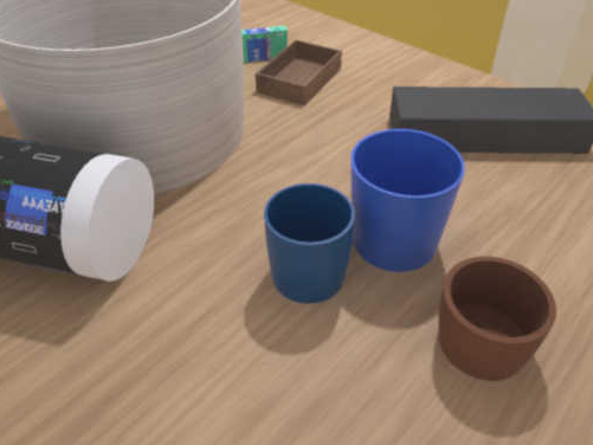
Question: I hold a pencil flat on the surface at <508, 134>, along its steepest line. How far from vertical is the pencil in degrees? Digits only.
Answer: 0

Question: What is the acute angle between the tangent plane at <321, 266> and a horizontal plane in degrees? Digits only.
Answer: 88

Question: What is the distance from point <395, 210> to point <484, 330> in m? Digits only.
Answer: 0.078

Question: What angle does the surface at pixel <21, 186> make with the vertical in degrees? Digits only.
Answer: 59

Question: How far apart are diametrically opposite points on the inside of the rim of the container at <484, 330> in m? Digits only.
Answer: 0.046

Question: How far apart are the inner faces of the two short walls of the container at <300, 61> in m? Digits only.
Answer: 0.070

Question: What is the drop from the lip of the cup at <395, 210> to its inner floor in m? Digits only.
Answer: 0.055

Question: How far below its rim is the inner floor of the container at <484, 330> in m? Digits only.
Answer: 0.032

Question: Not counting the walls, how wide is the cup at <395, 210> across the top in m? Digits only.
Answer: 0.059

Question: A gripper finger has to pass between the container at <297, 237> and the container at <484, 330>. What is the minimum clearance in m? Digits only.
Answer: 0.051

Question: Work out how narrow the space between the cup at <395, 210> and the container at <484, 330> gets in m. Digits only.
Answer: 0.027

